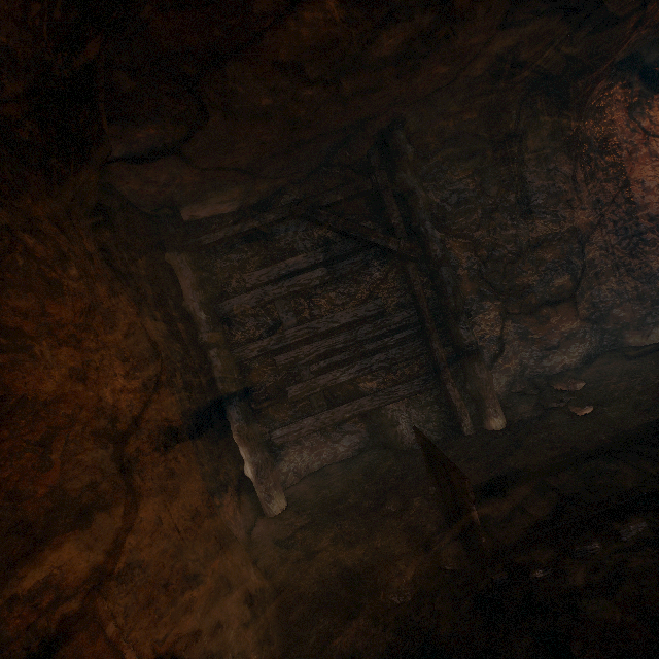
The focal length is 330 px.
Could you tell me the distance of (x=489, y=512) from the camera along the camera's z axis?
9.73 ft

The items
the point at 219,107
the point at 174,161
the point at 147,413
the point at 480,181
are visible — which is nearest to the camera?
the point at 147,413

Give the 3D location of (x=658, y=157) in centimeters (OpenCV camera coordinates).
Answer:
(552, -290, 553)

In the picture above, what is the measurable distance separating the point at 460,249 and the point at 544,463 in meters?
3.44

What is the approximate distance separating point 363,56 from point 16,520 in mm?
4161

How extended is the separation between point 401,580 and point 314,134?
4716 mm

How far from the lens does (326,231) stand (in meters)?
5.46

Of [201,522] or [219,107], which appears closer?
[201,522]

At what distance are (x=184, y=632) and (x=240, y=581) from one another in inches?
21.4

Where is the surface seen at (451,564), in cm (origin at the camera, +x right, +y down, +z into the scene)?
(94, 181, 253)

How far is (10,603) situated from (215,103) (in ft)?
12.0

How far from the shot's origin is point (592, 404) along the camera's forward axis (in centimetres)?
466

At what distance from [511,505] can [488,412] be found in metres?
1.84

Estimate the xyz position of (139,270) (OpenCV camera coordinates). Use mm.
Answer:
(-2288, -713, 3969)

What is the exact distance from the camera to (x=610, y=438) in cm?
331

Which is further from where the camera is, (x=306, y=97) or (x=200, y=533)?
(x=306, y=97)

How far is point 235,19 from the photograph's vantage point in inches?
89.4

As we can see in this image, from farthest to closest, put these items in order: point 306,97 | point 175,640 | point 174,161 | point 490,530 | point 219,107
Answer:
point 174,161, point 306,97, point 219,107, point 490,530, point 175,640

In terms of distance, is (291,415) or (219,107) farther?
(291,415)

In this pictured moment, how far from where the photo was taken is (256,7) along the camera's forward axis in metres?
2.23

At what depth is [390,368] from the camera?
518 cm

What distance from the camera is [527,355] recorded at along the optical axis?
6039 mm

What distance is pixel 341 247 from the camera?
4898 mm
